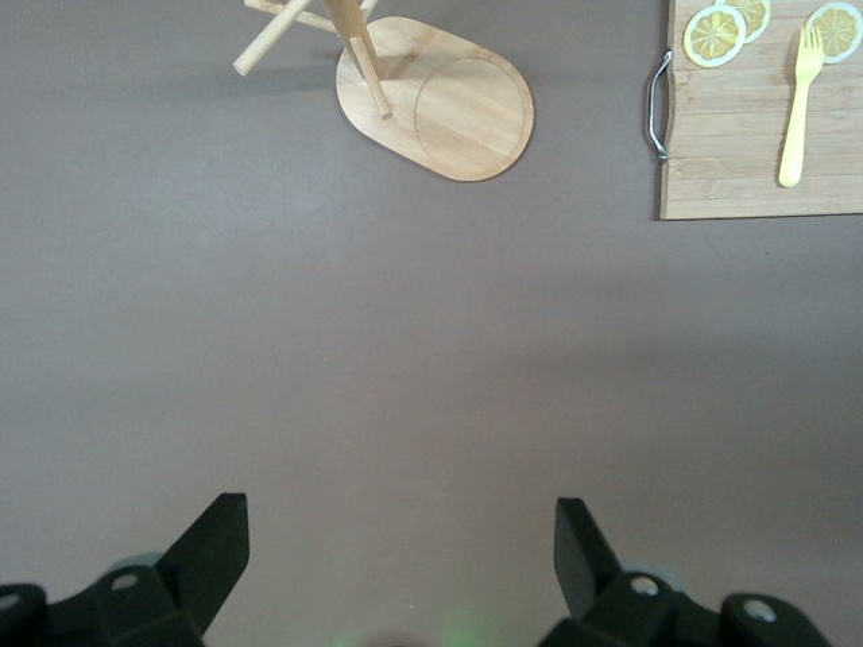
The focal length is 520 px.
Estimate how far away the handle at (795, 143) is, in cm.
52.5
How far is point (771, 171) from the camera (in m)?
0.56
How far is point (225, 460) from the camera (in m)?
0.65
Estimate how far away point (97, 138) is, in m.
0.58
